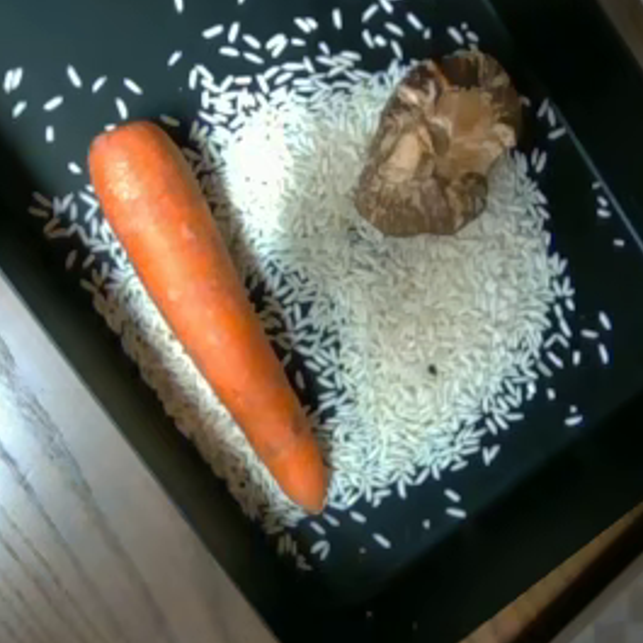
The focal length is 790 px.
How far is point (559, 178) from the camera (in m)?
0.273
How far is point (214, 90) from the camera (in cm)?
25.6
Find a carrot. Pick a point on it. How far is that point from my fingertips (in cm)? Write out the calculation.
Where the fingertips would meet: at (282, 561), depth ≈ 9.5 cm
Carrot: at (146, 185), depth ≈ 22.7 cm
Ahead = object depth − fingertip depth = 22.7 − 9.5 = 13.2 cm
Right of the fingertips ≈ -4.0 cm
Down from the fingertips ≈ -6.2 cm
Total distance = √(ahead² + right² + down²) = √(13.2² + (-4.0)² + (-6.2)²) = 15.1 cm
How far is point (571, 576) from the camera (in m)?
0.284
